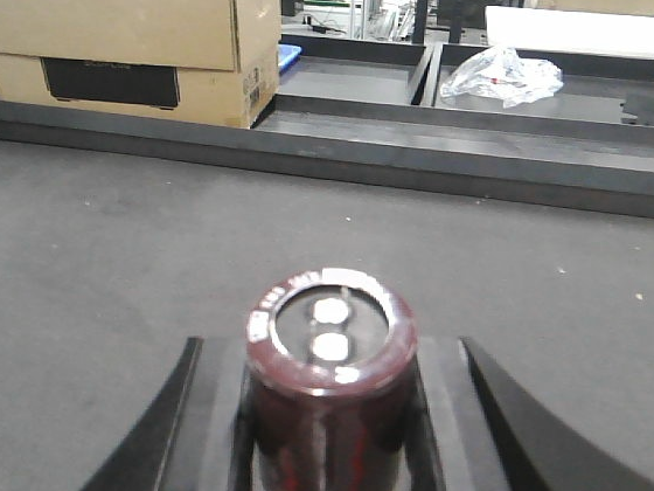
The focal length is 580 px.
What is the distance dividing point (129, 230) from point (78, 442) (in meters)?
0.35

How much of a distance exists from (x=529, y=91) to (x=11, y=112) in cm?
110.9

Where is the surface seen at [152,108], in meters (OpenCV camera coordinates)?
(-0.295, -0.232, 0.964)

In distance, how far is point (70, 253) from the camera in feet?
2.49

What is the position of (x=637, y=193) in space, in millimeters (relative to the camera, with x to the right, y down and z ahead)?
(460, -78, 855)

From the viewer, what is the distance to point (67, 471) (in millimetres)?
500

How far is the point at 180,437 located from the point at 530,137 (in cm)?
108.4

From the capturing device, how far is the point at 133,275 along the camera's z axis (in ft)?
2.38

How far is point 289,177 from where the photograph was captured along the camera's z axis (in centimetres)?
94.8

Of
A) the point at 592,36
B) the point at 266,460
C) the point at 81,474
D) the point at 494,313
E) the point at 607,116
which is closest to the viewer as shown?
the point at 266,460

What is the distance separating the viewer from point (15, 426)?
536 mm

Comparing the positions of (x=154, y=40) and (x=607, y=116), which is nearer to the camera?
(x=154, y=40)

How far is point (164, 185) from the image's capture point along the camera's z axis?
0.92 meters

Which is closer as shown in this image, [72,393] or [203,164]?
[72,393]

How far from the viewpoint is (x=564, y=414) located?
0.57 meters

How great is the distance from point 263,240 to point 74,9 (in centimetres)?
47.7

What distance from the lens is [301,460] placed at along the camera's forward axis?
77 millimetres

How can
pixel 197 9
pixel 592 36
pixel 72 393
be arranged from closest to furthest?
pixel 72 393 < pixel 197 9 < pixel 592 36

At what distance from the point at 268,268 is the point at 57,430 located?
30.8 cm

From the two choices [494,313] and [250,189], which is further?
[250,189]

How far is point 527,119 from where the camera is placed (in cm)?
107.7

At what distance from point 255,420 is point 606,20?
96.95 inches

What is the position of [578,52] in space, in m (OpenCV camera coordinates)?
(0.729, -0.562, 1.653)
